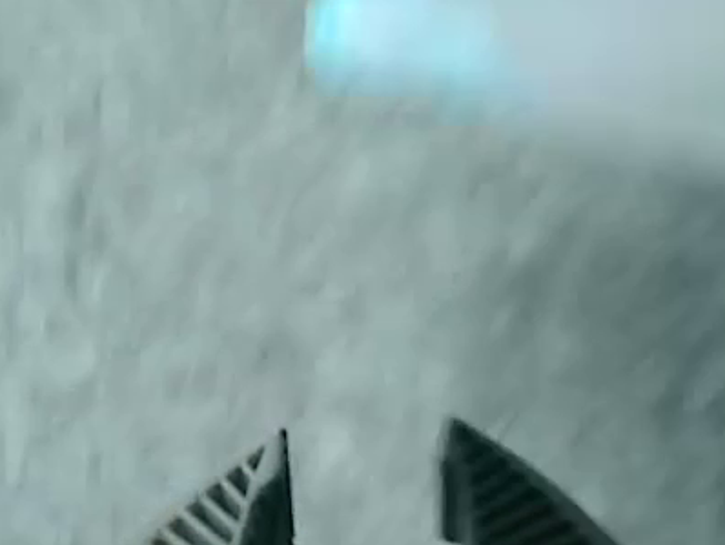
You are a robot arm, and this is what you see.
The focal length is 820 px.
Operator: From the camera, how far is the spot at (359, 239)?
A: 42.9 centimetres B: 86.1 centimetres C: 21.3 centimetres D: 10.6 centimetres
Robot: C
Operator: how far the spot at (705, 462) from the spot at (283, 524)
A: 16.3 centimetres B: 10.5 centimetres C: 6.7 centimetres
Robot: B
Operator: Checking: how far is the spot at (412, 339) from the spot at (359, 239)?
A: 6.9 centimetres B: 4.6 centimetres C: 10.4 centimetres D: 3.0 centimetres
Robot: D
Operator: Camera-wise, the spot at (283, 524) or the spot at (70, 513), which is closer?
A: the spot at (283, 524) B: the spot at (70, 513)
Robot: A
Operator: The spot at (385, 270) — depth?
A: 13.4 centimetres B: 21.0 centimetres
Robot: B
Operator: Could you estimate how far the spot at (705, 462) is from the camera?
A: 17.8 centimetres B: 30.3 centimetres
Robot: A
